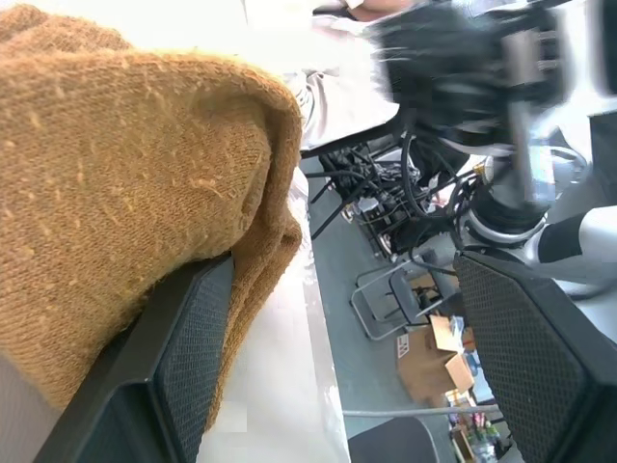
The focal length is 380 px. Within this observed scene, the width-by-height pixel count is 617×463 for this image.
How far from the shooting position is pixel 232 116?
73 millimetres

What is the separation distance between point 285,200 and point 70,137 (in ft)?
0.18

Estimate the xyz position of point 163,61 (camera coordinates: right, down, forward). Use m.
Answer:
(-0.023, -0.028, 0.060)

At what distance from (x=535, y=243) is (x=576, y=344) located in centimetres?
30.3

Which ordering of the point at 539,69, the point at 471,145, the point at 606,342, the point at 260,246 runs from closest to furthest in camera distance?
the point at 606,342
the point at 260,246
the point at 539,69
the point at 471,145

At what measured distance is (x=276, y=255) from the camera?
4.42 inches

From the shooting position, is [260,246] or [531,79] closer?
[260,246]

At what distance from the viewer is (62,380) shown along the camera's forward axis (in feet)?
0.21

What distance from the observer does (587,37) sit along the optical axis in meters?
0.14

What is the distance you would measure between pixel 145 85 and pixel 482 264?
8.1 cm

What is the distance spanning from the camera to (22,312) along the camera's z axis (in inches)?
2.23

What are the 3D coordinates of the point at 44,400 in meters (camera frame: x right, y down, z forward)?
(-0.045, 0.028, 0.064)

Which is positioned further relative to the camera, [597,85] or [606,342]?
[597,85]

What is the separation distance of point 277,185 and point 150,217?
3.3 centimetres

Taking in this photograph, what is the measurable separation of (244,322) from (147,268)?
4.4cm

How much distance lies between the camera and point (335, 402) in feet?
0.54

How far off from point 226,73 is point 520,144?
139 millimetres

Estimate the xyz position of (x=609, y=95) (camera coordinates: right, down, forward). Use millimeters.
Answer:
(120, -55, 149)

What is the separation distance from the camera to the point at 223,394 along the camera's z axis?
0.346ft

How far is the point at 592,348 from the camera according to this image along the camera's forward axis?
0.06 metres

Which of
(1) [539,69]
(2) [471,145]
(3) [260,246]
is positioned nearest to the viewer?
(3) [260,246]

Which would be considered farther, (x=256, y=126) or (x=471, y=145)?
(x=471, y=145)

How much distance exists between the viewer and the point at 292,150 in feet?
0.28
